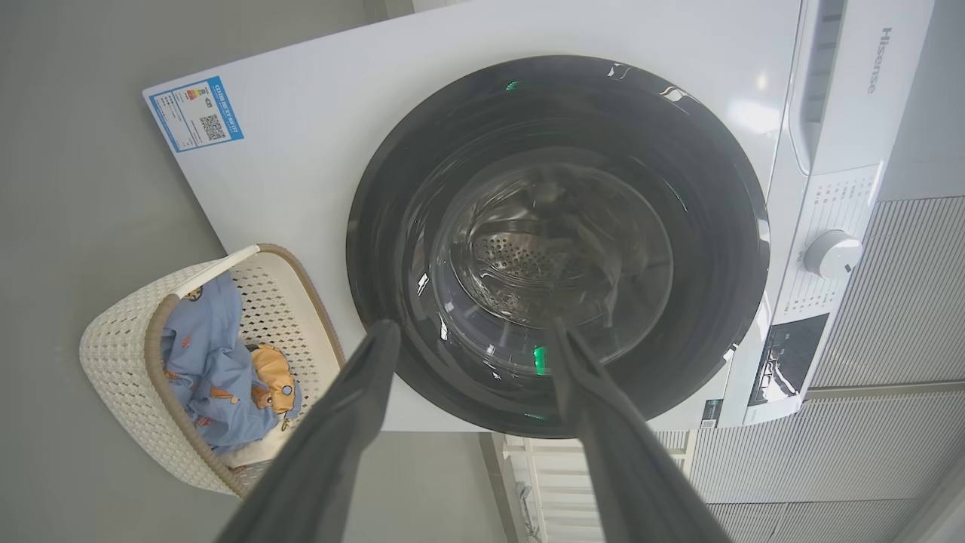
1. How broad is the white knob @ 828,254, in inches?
About 2.2 in.
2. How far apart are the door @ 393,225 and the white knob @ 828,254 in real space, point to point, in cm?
About 48.2 cm.
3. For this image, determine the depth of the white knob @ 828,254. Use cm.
About 40.3 cm.
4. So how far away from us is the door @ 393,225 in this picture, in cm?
About 40.1 cm.
